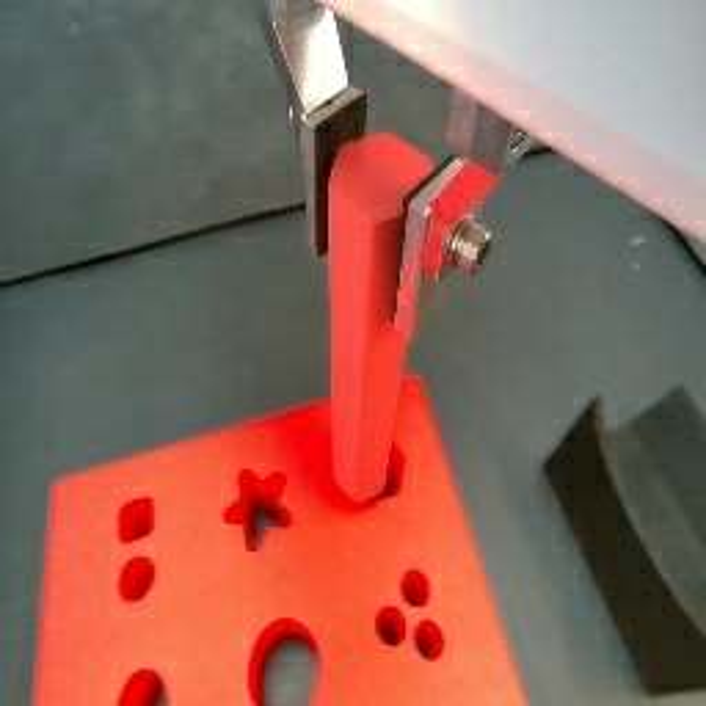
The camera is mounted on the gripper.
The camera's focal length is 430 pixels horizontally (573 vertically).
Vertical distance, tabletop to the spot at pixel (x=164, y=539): 5 cm
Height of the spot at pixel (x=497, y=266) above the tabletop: 0 cm
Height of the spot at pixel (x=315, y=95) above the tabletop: 22 cm
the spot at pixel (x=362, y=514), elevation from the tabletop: 5 cm
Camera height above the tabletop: 29 cm
